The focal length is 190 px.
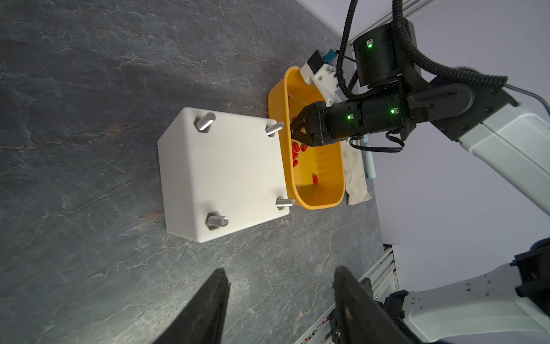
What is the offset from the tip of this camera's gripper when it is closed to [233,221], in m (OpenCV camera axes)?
(-0.041, -0.006, 0.083)

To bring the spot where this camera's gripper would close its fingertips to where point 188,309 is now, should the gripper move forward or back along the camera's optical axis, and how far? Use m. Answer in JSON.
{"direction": "back", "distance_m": 0.027}

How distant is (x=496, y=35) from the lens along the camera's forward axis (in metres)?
0.505

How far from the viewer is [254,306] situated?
0.299 meters

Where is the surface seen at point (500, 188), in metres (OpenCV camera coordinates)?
(0.583, 0.047, 0.504)

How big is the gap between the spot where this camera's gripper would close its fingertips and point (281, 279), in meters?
0.279

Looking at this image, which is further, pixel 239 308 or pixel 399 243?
pixel 399 243

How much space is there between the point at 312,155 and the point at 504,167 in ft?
0.980

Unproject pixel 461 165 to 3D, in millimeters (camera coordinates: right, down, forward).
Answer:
(528, -12, 553)

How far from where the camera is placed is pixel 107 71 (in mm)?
218

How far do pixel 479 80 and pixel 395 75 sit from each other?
0.073 m

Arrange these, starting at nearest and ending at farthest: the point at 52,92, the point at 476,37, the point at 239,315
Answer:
1. the point at 52,92
2. the point at 239,315
3. the point at 476,37

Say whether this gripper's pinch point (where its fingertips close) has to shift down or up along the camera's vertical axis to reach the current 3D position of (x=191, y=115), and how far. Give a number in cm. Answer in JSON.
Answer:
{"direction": "up", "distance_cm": 9.4}

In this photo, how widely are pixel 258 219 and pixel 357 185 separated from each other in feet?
1.517

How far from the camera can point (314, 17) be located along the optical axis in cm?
55.7

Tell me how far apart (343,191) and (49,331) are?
41.7cm

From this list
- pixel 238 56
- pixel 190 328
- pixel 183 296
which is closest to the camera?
pixel 190 328

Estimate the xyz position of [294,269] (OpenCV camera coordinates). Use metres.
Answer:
(0.032, 0.176, 0.366)

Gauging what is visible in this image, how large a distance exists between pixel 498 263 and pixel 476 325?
1.332ft

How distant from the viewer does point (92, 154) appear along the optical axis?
0.655ft

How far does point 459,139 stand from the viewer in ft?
0.662

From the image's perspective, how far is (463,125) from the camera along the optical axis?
0.196 m

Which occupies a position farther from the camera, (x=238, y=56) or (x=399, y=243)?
(x=399, y=243)

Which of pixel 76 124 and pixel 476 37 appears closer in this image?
pixel 76 124

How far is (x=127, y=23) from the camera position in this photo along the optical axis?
238 mm

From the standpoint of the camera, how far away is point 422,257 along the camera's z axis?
632 millimetres

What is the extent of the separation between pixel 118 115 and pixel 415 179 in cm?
75.6
